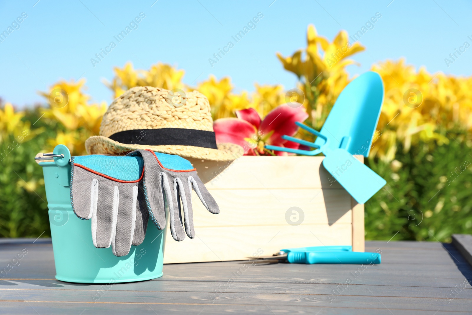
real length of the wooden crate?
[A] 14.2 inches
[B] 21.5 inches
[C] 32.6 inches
A
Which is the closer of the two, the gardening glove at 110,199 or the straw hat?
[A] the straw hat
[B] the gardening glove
B
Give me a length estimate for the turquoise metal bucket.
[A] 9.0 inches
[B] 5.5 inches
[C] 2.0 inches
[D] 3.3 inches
A
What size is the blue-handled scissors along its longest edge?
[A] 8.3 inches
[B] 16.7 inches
A
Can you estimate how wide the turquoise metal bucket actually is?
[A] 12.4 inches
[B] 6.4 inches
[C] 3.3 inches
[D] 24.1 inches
B
